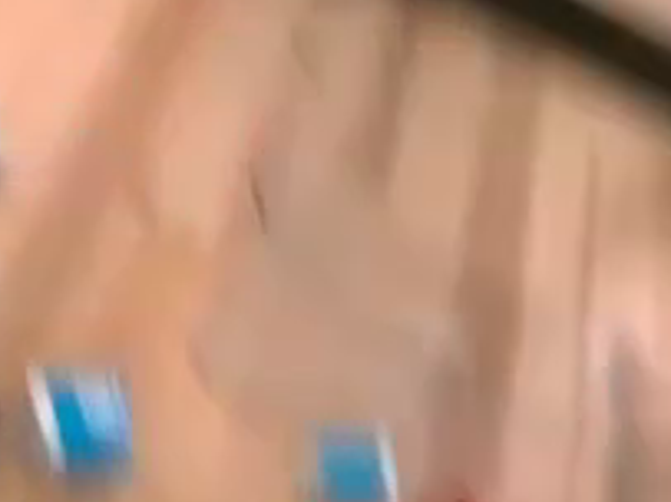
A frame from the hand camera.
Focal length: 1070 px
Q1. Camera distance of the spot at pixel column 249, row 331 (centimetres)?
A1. Roughly 51.9 cm from the viewpoint.

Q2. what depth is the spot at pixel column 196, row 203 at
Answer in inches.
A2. About 21.9 in from the camera.

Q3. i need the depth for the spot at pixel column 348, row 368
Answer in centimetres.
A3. The camera is 53.2 cm from the spot at pixel column 348, row 368.

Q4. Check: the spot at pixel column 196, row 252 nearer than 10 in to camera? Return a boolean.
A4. False

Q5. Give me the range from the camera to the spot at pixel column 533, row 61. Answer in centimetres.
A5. The camera is 78.4 cm from the spot at pixel column 533, row 61.

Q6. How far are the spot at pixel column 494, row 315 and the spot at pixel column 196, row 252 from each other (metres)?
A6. Somewhere around 0.172 m.

